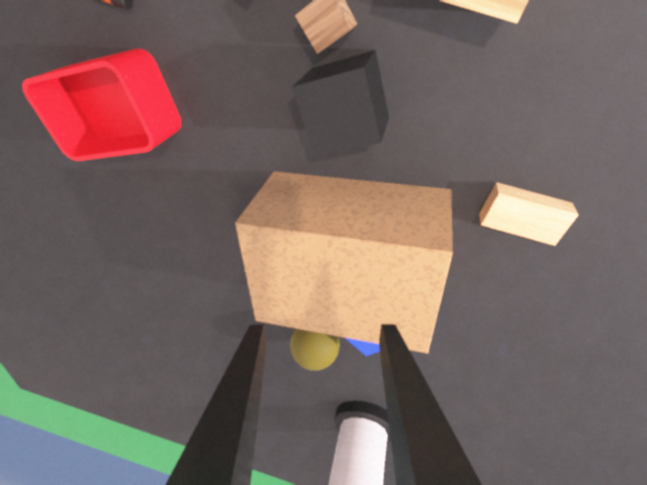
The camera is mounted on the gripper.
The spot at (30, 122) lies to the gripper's left.
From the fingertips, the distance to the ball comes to 30.8 cm.
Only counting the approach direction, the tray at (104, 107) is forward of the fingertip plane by 27.0 cm.
